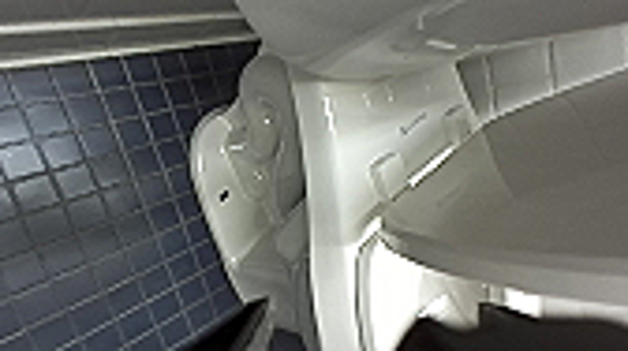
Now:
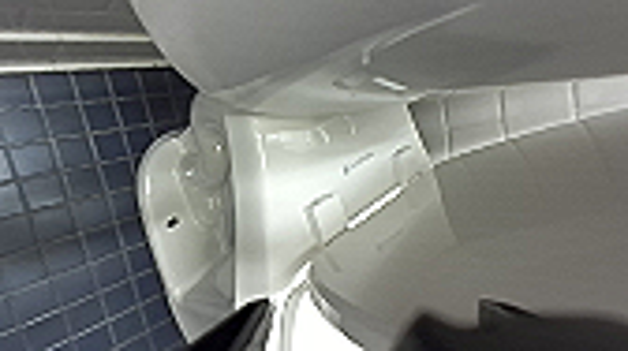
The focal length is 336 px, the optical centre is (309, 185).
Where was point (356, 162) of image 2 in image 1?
[413, 122]
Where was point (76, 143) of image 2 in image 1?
[134, 125]
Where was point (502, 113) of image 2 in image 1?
[551, 66]
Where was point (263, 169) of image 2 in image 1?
[331, 131]
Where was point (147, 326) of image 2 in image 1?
[207, 292]
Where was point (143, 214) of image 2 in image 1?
[197, 189]
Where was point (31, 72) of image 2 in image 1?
[88, 59]
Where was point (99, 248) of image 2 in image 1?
[163, 221]
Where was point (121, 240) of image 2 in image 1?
[180, 214]
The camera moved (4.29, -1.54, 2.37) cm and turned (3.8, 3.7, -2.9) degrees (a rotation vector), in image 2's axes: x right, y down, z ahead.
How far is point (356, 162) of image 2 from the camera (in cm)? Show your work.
Same point in image 1: (413, 122)
Lens distortion: small
Corrected for the turn = (413, 122) rotated by (-3.8, -3.7, 2.9) degrees = (391, 150)
Parallax in x = 391 − 356 = 35 px
Pixels from centre = 391 − 309 = 82 px
Depth = (focal length × move right − pixels from centre × move ahead) / parallax = (336 × 4.29 − 82 × 2.37) / 35 = (1441.44 − 194.34) / 35 = 1247.1 / 35 = 35.6 cm
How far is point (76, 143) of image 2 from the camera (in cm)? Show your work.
Same point in image 1: (134, 125)
Lens distortion: small
Corrected for the turn = (134, 125) rotated by (-3.8, -3.7, 2.9) degrees = (110, 136)
Parallax in x = 110 − 76 = 34 px
Pixels from centre = 110 − 309 = -199 px
Depth = (focal length × move right − pixels from centre × move ahead) / parallax = (336 × 4.29 − (-199) × 2.37) / 34 = (1441.44 − (-471.63)) / 34 = 1913.07 / 34 = 56.3 cm
